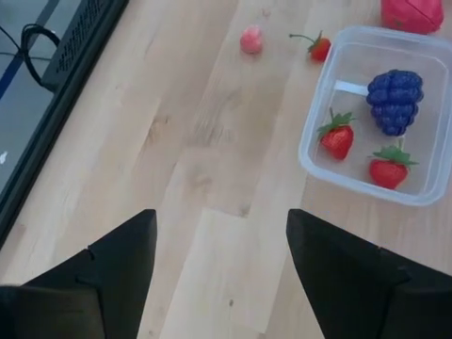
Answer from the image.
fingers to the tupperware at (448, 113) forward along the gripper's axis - 178 millimeters.
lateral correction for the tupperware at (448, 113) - Right.
